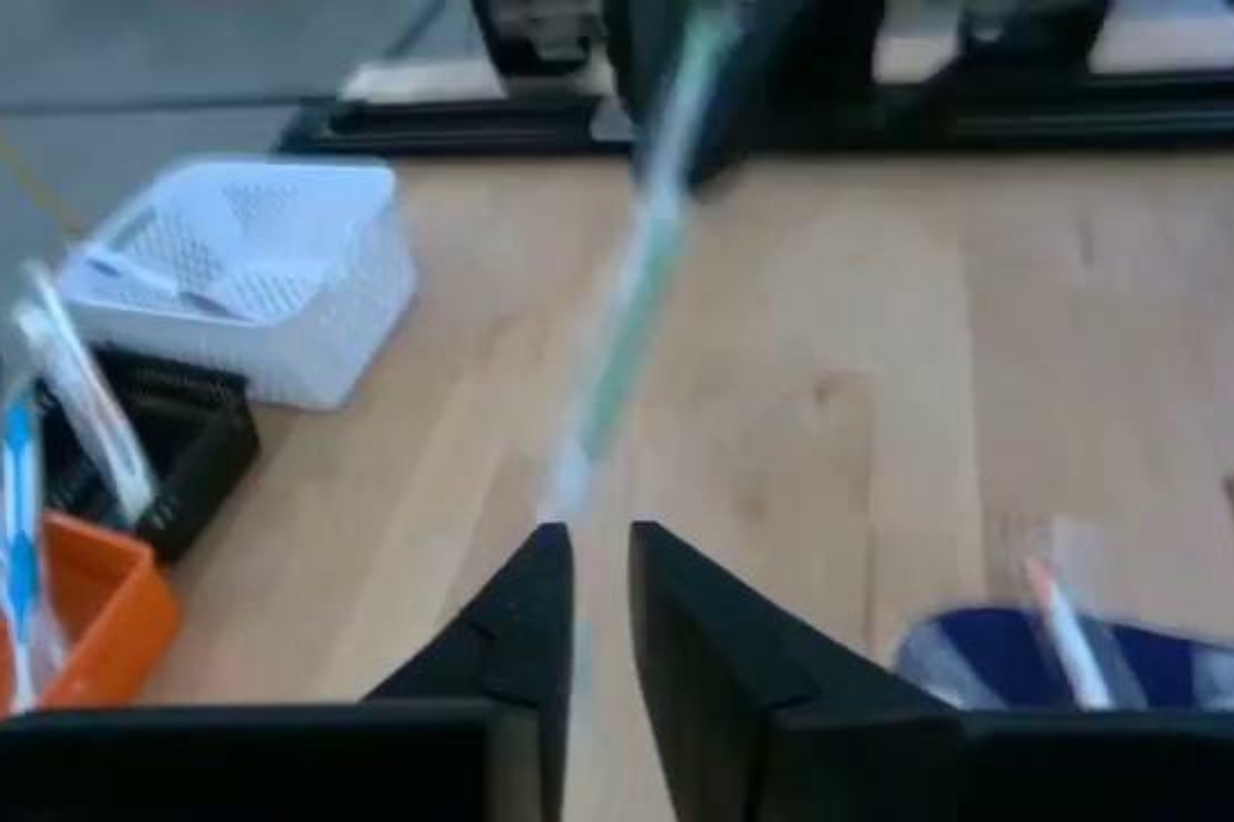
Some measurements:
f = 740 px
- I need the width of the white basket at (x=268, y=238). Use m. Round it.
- roughly 0.22 m
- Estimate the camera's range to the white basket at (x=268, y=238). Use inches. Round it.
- roughly 22 in
